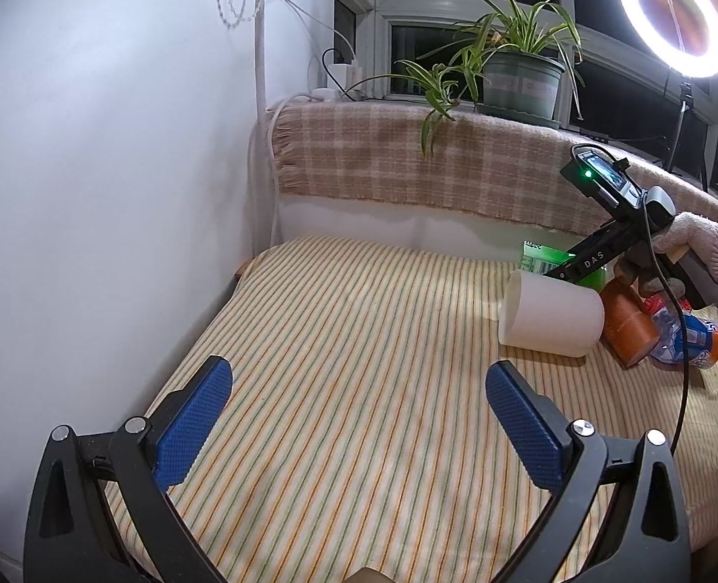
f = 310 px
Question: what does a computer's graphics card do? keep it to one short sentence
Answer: it processes and renders images for the computer to show on a screen.

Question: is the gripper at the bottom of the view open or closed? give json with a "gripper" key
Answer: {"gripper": "open"}

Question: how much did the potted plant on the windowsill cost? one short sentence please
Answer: i can't tell what the plant cost from a photo.

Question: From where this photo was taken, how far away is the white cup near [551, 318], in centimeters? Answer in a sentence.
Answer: Judging by eye, the white cup near [551, 318] is 22.8 cm from the camera.

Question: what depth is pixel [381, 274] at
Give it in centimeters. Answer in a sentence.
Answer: Seen from the camera, pixel [381, 274] lies at a depth of 37.4 cm.

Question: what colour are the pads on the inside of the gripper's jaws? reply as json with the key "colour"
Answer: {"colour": "blue"}

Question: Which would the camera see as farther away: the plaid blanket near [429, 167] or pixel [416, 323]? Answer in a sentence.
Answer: Measured from the camera, the farther of the plaid blanket near [429, 167] and pixel [416, 323] is the plaid blanket near [429, 167].

